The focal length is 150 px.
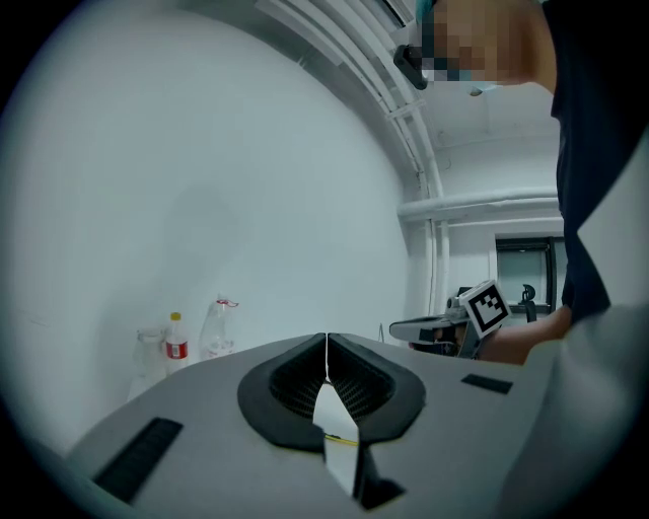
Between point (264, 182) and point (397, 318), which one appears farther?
point (397, 318)

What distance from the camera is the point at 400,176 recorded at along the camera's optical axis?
2.10 metres

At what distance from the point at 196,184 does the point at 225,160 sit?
152 millimetres

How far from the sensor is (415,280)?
2.03 m

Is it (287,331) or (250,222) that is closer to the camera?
(250,222)

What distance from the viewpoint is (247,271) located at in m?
0.54

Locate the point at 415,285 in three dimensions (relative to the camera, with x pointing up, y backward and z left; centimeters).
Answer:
(-38.8, -201.1, -128.4)

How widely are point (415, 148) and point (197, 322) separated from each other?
259.0 cm

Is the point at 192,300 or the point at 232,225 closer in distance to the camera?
the point at 192,300

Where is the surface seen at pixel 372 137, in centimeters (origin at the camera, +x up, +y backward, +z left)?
(143.3, -148.2, -54.5)

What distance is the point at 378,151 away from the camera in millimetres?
1558

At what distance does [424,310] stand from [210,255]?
2.16m

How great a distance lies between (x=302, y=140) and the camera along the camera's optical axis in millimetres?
739

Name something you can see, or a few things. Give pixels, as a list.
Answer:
- knife (341, 438)

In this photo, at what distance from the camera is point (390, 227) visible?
1617 mm

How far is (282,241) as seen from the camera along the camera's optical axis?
25.57 inches

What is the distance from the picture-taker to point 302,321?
71.2cm

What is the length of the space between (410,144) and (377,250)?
1525 millimetres
